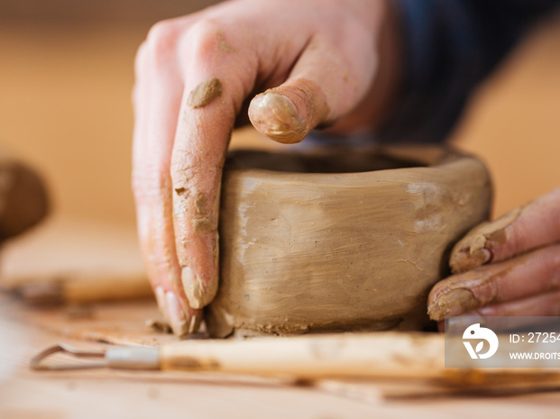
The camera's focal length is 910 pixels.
Question: How much distance lies between the tool's metal wire loop @ (x=66, y=366) and the wire clay tool @ (x=271, y=358), point to point?
A. 4 inches
B. 3 inches
Answer: B.

Question: Range to the wire clay tool @ (x=271, y=358)?
A. 11 inches
B. 2 inches
C. 1 inch
D. 5 inches
Answer: A.

Question: What is the real-world size of the clay bowl at its longest?
A. 4 inches
B. 2 inches
Answer: A.

